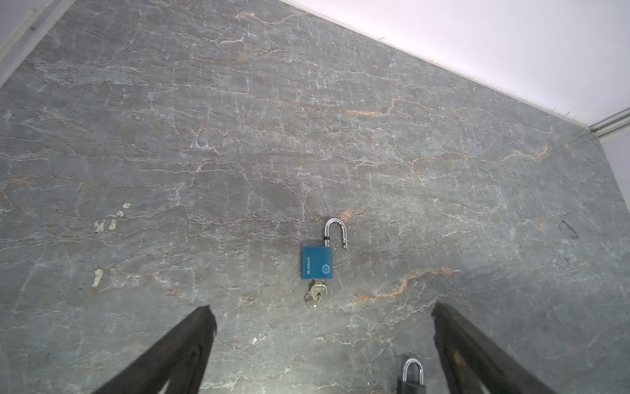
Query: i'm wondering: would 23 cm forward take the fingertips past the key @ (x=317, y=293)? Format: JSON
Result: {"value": true}
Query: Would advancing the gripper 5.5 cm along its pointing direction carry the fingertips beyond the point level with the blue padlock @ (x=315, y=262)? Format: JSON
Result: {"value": false}
